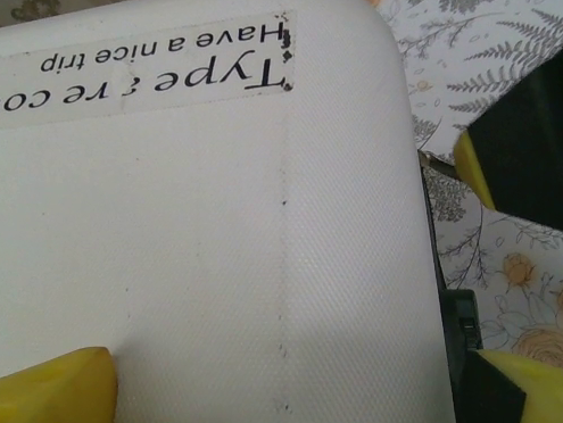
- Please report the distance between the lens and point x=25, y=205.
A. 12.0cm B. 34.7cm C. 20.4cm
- A
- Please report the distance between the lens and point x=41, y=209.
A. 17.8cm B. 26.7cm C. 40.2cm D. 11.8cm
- D
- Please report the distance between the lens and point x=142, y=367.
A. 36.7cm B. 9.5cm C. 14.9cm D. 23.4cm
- B
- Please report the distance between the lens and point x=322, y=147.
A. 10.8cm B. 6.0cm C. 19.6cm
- A
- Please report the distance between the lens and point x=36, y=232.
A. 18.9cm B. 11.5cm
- B
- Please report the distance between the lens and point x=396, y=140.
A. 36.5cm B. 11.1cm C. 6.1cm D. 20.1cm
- B
